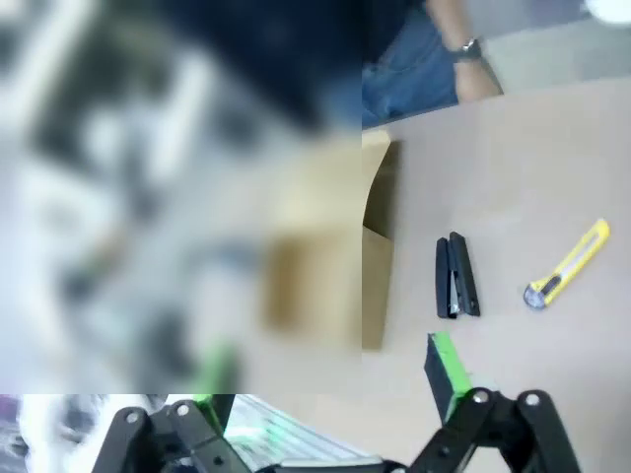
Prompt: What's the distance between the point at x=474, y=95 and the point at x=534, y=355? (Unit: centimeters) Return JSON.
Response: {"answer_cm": 50.0}

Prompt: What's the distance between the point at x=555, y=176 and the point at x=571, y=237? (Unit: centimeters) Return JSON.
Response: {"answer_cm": 9.0}

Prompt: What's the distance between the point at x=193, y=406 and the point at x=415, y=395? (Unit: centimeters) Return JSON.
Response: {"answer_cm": 45.9}

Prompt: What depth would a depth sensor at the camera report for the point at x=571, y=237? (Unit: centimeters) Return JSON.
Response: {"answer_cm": 37.0}

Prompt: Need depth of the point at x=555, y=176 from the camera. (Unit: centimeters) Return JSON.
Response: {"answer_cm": 40.1}

